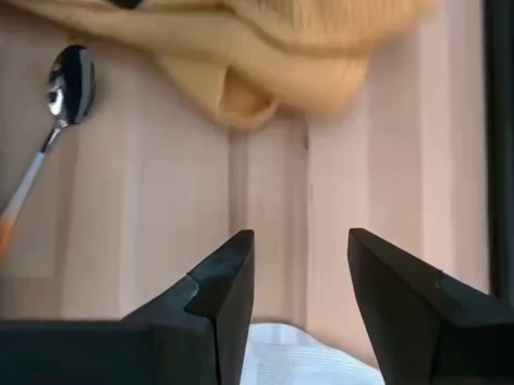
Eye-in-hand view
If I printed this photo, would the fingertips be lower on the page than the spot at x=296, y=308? No
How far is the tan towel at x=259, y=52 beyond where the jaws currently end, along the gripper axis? 15.5 centimetres
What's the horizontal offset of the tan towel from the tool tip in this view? Left 1.7 centimetres
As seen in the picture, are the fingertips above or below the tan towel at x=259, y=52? Below
